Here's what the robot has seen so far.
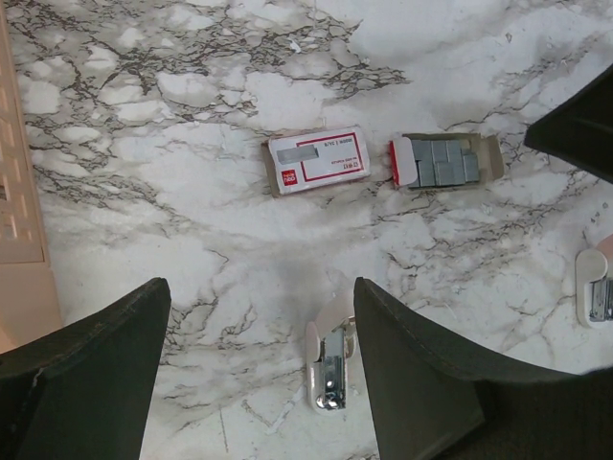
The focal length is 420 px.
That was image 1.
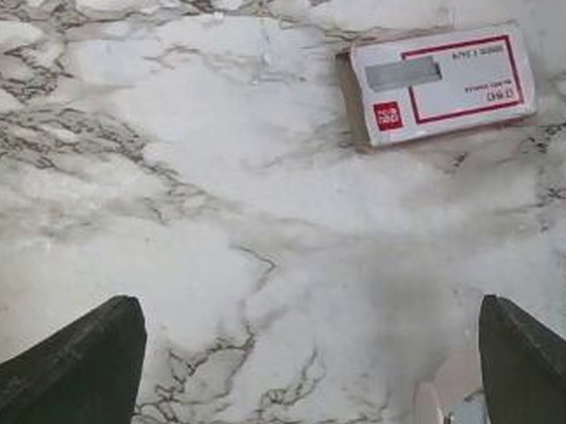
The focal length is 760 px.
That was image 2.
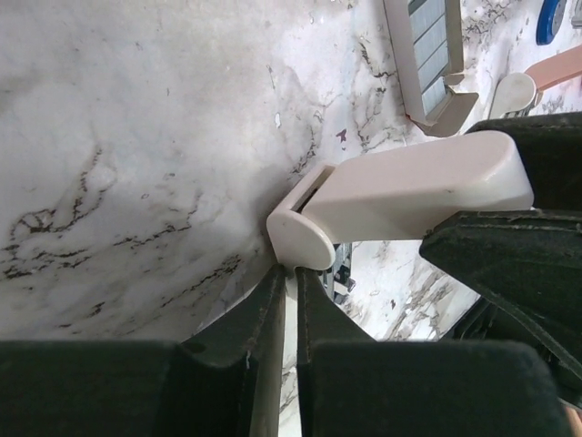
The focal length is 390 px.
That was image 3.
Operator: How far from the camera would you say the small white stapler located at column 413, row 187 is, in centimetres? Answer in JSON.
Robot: {"value_cm": 8.8}
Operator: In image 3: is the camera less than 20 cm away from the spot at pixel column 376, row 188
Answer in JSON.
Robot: {"value": true}
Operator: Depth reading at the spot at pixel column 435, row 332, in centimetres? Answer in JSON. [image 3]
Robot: {"value_cm": 34.6}
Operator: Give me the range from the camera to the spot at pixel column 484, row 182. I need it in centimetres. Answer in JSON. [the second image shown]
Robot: {"value_cm": 29.1}
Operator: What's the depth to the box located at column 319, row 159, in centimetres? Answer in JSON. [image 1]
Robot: {"value_cm": 28.2}
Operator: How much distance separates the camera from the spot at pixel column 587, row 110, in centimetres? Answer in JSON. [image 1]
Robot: {"value_cm": 23.3}
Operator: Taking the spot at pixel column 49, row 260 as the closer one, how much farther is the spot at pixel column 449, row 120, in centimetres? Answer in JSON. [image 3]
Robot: {"value_cm": 10.0}
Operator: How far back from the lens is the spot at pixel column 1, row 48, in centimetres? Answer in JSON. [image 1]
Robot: {"value_cm": 23.0}
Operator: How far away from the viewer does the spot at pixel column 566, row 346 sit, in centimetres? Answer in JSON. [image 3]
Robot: {"value_cm": 8.7}
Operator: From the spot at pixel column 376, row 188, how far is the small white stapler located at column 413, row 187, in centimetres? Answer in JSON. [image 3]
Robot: {"value_cm": 1.2}
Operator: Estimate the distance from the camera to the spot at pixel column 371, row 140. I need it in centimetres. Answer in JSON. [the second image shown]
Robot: {"value_cm": 26.9}
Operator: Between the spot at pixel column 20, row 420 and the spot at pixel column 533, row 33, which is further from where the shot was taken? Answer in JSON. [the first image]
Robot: {"value": "spot at pixel column 533, row 33"}
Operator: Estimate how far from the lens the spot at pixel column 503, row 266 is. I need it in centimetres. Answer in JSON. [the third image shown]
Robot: {"value_cm": 8.0}
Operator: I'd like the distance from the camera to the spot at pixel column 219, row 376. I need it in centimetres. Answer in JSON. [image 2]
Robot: {"value_cm": 27.2}
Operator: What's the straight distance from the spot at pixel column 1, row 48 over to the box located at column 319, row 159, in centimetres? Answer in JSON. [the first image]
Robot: {"value_cm": 20.2}
